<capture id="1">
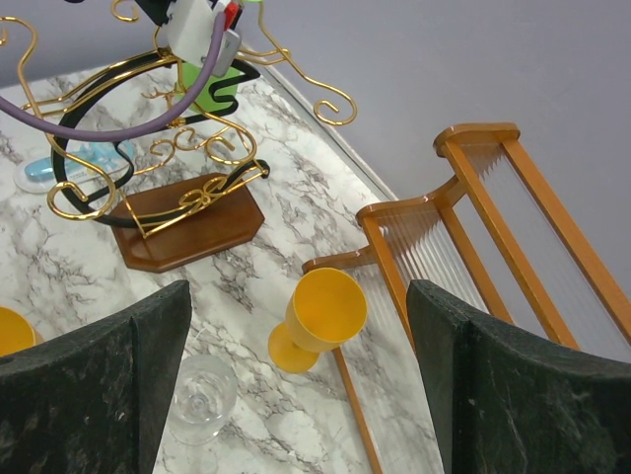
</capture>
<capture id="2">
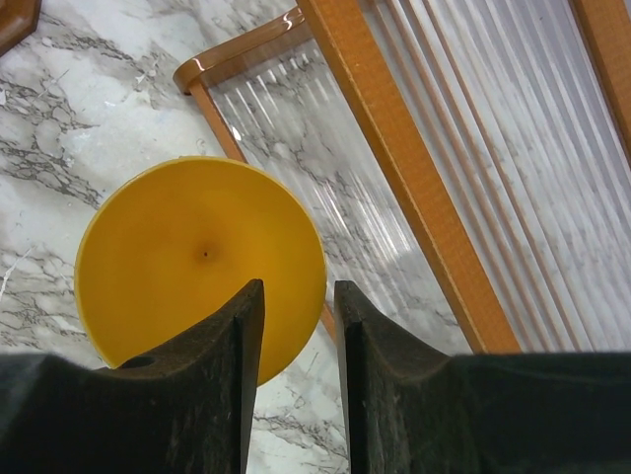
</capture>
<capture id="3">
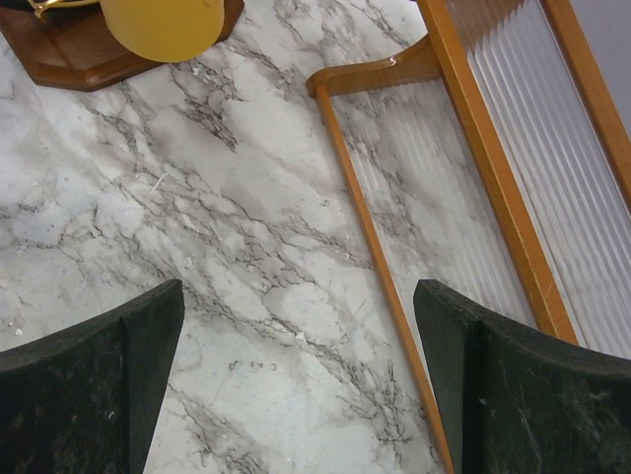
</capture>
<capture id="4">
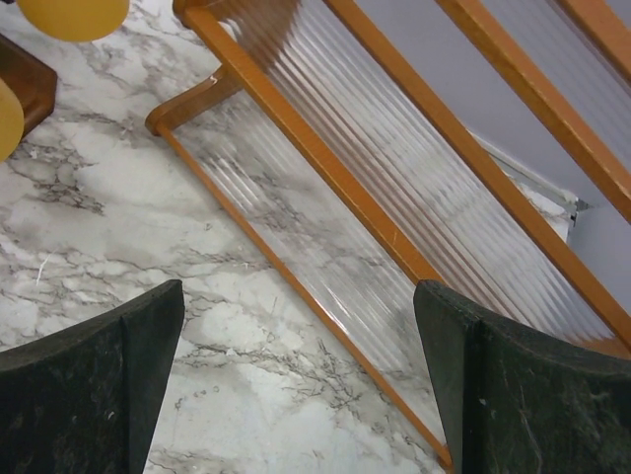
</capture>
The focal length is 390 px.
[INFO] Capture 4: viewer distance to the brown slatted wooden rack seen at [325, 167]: 29.9 cm
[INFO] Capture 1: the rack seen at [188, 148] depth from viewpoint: 65.9 cm
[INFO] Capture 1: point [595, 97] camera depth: 44.9 cm
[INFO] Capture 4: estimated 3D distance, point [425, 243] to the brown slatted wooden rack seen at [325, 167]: 24.5 cm
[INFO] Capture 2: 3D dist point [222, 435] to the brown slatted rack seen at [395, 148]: 11.7 cm
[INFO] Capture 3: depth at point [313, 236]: 38.6 cm
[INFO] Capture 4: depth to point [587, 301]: 35.2 cm
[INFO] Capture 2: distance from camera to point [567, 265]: 37.9 cm
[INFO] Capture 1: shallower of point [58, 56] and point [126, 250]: Point [126, 250]
